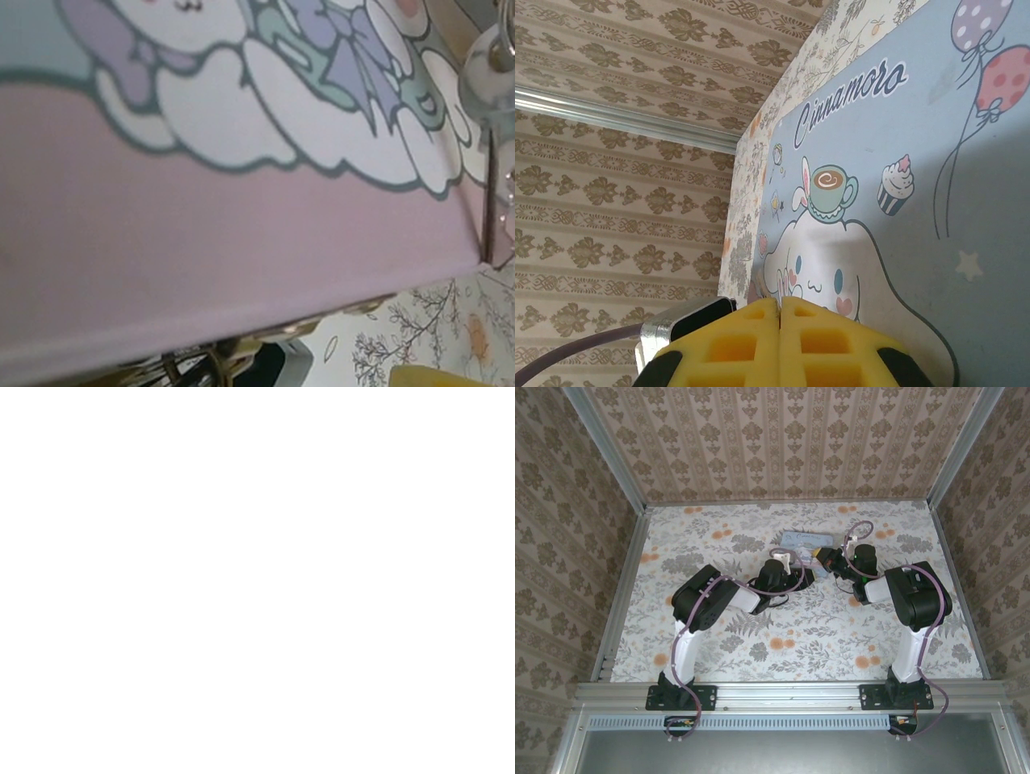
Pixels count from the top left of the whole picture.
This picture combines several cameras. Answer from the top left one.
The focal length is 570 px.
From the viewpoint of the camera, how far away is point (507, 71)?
0.068m

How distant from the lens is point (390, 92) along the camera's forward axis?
0.063 meters

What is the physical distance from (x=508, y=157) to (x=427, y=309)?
16.0cm

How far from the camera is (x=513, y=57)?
2.67 inches

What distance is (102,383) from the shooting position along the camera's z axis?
0.084 meters

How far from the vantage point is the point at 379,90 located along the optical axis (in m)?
0.061

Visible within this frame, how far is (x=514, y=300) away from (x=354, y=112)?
286 mm

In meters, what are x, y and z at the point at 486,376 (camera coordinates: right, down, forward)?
(0.099, 0.079, 0.242)

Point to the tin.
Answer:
(89, 200)

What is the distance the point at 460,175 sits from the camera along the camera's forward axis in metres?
0.069

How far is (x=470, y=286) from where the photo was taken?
263 mm

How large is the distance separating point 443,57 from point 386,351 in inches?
5.17

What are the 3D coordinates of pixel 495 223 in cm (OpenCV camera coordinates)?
(2.9, 0.4, 6.9)

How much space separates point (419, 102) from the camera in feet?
0.222

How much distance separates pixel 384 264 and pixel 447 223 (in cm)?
1.4
